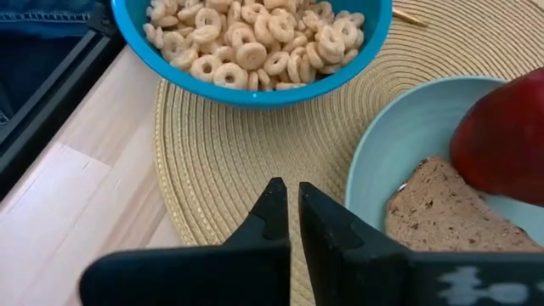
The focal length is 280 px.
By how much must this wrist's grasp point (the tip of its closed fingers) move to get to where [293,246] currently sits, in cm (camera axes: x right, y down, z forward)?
(0.4, 3.7, 5.4)

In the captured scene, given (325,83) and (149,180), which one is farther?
(149,180)

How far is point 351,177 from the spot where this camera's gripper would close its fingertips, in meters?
0.055

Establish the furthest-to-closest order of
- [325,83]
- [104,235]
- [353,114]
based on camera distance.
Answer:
[353,114] → [104,235] → [325,83]

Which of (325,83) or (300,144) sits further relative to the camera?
(300,144)

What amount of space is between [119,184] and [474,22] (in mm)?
304

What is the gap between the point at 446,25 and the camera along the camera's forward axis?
0.749 ft

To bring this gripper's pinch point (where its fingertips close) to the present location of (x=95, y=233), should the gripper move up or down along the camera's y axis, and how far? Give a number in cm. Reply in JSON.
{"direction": "down", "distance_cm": 2.9}

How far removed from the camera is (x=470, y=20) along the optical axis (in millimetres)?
232

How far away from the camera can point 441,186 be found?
17.0cm

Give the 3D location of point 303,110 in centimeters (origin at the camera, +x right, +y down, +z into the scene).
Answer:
(2.4, -2.9, 19.2)

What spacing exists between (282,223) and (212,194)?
0.103 m

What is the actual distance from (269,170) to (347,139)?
5.7 cm

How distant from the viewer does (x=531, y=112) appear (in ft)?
0.429

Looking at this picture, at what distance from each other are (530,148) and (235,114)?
0.161m

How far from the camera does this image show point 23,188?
165 millimetres

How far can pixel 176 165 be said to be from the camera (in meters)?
0.173

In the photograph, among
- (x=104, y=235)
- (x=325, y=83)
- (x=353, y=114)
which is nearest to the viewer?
(x=325, y=83)

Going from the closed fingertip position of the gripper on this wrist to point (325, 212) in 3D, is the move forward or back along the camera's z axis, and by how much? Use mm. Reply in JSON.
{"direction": "back", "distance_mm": 32}

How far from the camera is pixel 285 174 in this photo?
17.4 cm

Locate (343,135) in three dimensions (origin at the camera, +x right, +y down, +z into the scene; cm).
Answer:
(5.1, -1.1, 18.7)

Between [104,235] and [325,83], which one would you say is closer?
[325,83]

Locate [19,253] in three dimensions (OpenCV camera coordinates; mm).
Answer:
(-140, 57, 153)

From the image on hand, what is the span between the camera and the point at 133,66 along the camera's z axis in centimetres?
19.8

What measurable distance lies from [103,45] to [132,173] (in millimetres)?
97

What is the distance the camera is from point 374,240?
2.46 inches

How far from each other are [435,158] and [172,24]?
0.180 metres
